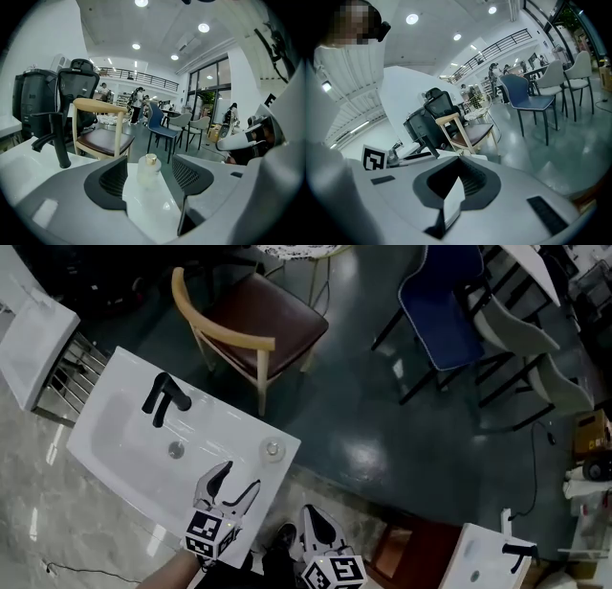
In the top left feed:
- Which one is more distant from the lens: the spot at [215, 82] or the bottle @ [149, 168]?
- The spot at [215, 82], I'd say.
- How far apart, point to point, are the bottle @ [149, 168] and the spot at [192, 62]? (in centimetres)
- Just about 634.2 cm.
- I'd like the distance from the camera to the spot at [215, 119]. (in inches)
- Somewhere near 125.4 in.
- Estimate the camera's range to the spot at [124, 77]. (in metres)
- Roughly 4.952 m from the viewpoint.
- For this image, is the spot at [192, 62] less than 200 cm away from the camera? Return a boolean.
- false
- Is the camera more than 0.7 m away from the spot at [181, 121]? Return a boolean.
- true
